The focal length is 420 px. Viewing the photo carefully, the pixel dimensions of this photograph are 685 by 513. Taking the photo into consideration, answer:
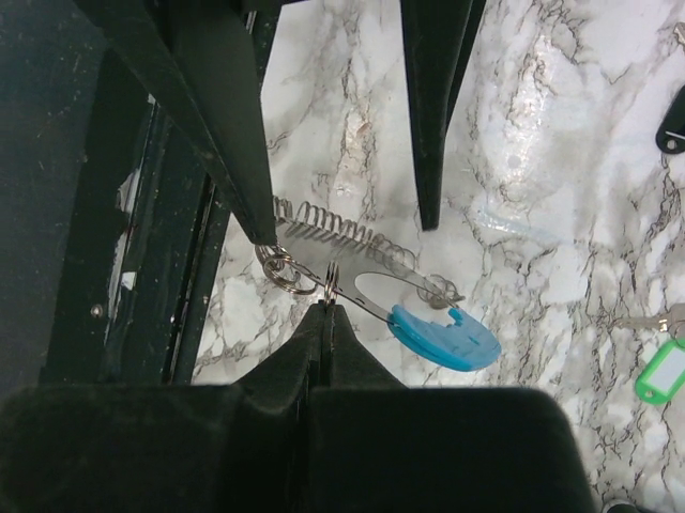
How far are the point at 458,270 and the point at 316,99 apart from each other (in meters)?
0.171

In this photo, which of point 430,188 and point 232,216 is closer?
point 430,188

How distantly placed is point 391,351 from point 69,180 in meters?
0.326

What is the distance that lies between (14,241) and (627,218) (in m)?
0.520

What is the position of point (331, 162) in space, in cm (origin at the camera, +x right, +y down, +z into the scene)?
(-1.1, -7.4, 32.6)

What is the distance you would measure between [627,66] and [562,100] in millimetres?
45

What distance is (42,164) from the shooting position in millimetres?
386

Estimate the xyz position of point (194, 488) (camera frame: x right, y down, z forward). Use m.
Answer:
(-0.011, 0.017, 0.030)

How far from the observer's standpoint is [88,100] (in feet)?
1.219

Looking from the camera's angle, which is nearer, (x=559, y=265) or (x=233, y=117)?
(x=233, y=117)

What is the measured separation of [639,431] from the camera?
28.4 centimetres

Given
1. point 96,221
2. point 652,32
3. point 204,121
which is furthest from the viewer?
point 96,221

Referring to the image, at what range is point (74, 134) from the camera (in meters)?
0.376

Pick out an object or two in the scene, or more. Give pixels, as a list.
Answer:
- keyring (332, 266)

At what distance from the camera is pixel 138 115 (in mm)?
360

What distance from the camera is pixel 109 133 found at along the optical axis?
36.7cm

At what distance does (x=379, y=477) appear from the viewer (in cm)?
3.0

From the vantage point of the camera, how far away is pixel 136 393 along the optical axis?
0.034 m
